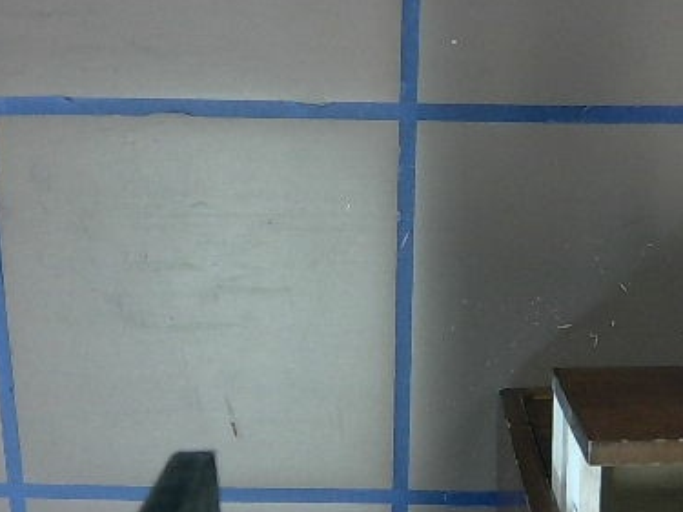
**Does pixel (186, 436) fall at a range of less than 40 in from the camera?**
yes

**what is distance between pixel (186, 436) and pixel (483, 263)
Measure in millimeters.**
209

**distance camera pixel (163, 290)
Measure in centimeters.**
50.8

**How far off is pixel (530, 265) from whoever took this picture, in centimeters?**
48.7

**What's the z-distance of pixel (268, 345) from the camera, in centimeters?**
51.1

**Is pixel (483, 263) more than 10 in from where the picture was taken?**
yes

